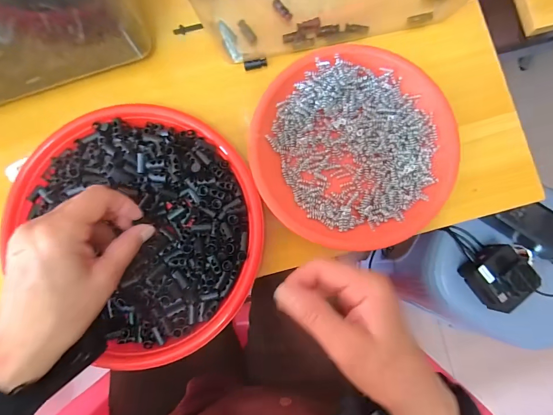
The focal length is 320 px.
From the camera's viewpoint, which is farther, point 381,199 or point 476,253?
point 476,253

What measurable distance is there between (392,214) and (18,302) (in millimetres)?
303

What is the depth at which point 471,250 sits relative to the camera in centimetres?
51.4

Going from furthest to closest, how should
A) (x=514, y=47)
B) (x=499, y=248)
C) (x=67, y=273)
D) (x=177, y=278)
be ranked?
1. (x=514, y=47)
2. (x=499, y=248)
3. (x=177, y=278)
4. (x=67, y=273)

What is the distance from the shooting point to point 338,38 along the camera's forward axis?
34.2 cm

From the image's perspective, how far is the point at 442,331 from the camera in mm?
794

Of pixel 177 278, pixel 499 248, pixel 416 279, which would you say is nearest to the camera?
pixel 177 278

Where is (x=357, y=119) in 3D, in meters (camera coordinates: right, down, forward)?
(0.082, -0.089, 0.329)

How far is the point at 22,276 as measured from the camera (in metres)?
0.214

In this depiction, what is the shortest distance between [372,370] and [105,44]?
351mm

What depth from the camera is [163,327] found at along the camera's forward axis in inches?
11.95

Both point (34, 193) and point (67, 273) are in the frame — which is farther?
point (34, 193)

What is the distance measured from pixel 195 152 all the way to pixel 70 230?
0.423 feet

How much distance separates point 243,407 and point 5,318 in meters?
0.221

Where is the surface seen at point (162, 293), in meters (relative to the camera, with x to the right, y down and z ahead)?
(-0.105, 0.079, 0.299)

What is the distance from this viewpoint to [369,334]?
8.30 inches

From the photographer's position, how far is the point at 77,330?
0.734ft

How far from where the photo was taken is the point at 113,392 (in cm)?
42.6

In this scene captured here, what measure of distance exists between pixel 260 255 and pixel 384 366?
0.139 meters

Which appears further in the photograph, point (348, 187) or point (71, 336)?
point (348, 187)

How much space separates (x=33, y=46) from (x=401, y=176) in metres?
0.383

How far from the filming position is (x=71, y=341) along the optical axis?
22.2 cm

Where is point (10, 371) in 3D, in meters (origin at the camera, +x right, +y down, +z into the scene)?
(-0.162, 0.100, 0.198)
